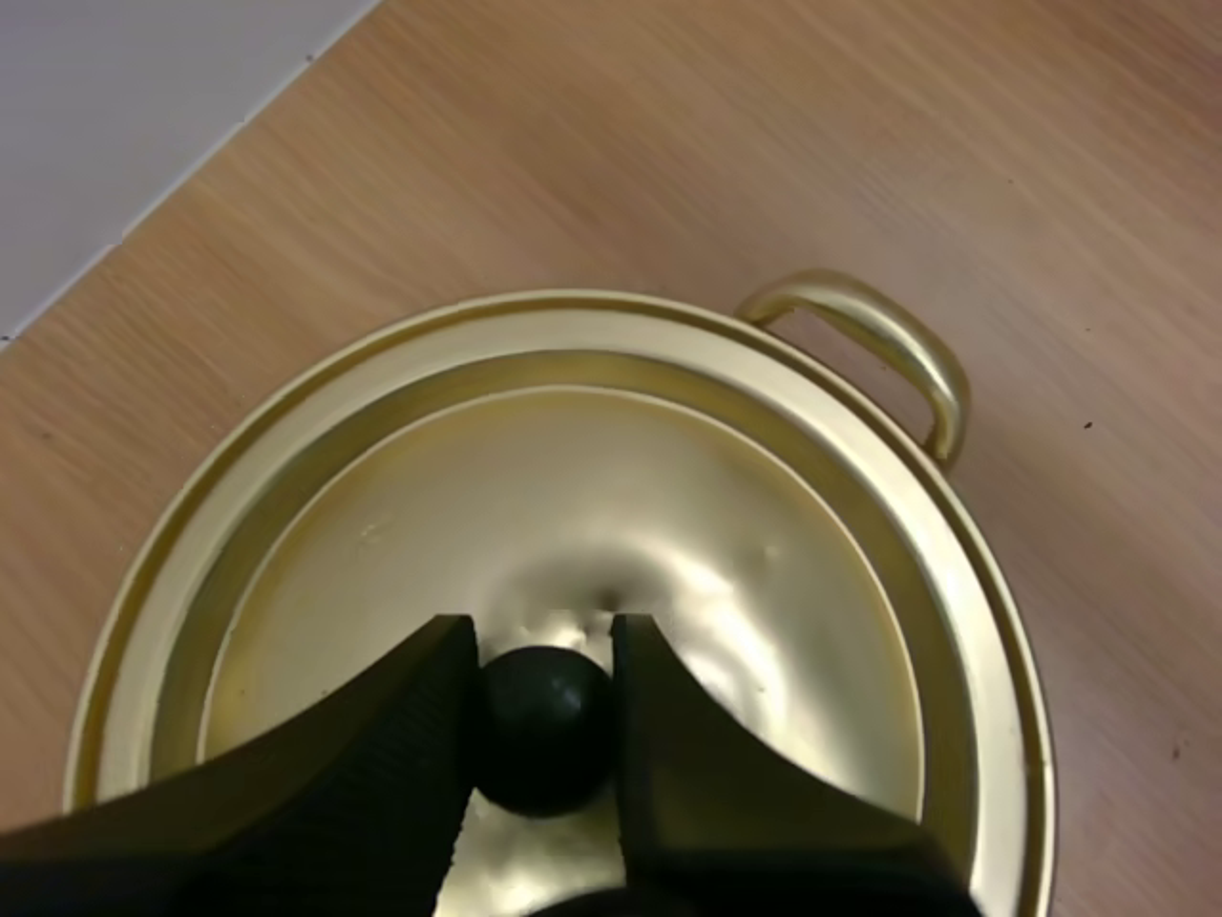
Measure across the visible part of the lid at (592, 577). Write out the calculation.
True size ~ 17.7 cm
Edge pixels: (159, 527), (1020, 628)
Size in the image = sqrt((1020 - 159)**2 + (628 - 527)**2) = 867 px
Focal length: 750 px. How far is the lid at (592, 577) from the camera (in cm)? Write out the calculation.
Distance = focal length * true size / size in the image = 750 * 17.7 / 867 = 15.3 cm
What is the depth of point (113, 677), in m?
0.15
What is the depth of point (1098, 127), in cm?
23.6
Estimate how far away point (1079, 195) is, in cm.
23.3
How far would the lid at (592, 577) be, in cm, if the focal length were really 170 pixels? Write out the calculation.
Distance = focal length * true size / size in the image = 170 * 17.7 / 867 = 3.5 cm
